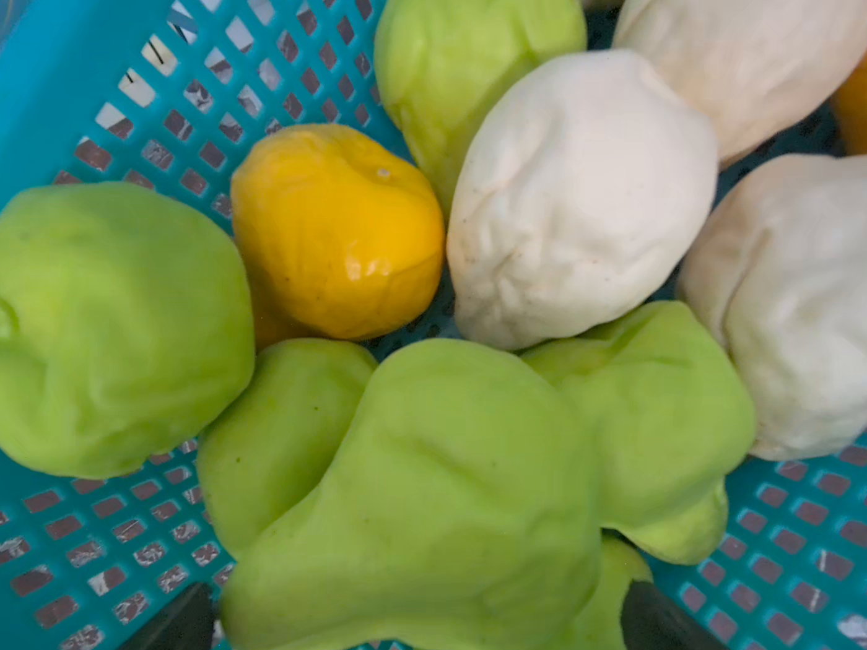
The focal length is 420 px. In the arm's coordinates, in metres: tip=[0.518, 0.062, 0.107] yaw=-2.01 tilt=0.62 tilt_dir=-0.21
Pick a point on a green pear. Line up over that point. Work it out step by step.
Green pear: at (412, 515)
Spot straight below the gripper: (418, 604)
Gap right in the image: about 0.002 m
Gap up in the image: about 0.022 m
Image right, in the arm's axes = (cos(yaw), sin(yaw)) = (cos(-2.01), sin(-2.01)) = (-0.425, -0.905)
Image up, in the arm's axes = (-sin(yaw), cos(yaw)) = (0.905, -0.425)
Move = gap right * image right + gap up * image up = 0.002 * (-0.425, -0.905) + 0.022 * (0.905, -0.425) = (0.019, -0.011) m
Target = tip + move = (0.518, 0.062) + (0.019, -0.011) = (0.537, 0.051) m
Distance to move = sqrt(0.019^2 + (-0.011)^2) = 0.022 m
Lined up before the move (within 0.02 m)? 0.022 >= 0.02, so no
